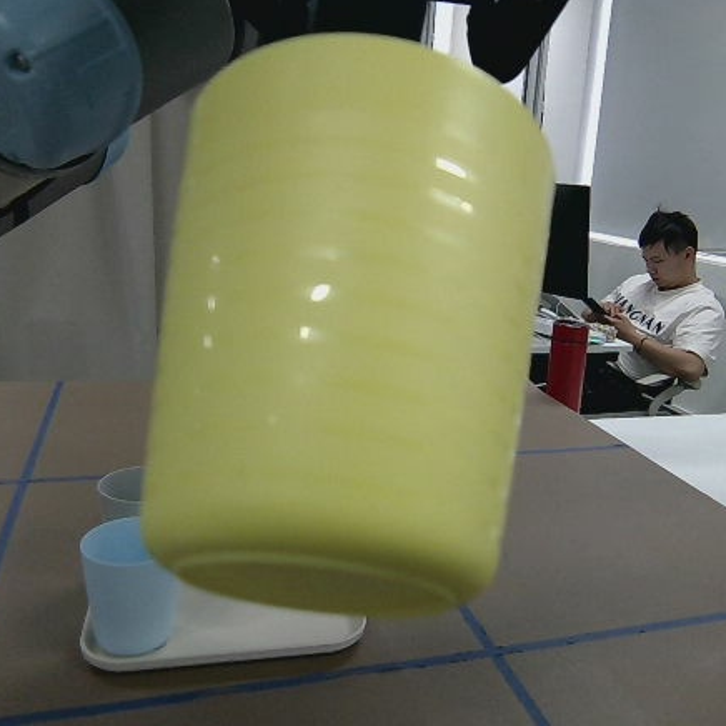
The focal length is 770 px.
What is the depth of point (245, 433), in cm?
14.3
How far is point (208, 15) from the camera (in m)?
0.35
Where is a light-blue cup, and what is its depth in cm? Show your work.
Location: (134, 591)
Opposite edges: (123, 517), (140, 653)
Span in the image = √((140 − 123)² + (653 − 517)²) = 137 px
Actual span ≈ 10.6 cm
Depth = focal length × actual span / span in the image = 770 × 10.6 / 137 = 59.6 cm
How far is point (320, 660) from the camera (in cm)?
60.2
